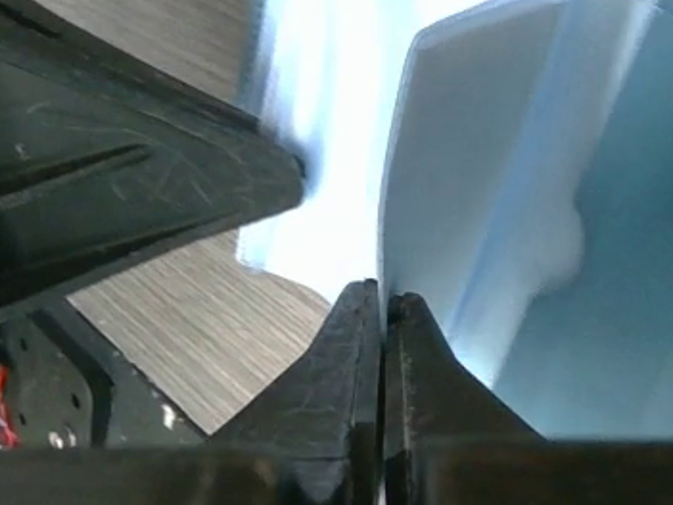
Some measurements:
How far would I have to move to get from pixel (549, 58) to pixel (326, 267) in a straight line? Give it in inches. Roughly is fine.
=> 3 in
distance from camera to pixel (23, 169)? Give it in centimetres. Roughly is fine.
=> 18 cm
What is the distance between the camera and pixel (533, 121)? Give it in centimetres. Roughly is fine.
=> 16 cm
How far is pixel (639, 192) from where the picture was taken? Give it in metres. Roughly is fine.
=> 0.15 m
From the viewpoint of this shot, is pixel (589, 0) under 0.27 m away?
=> yes
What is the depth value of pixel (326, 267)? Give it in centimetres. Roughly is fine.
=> 20 cm
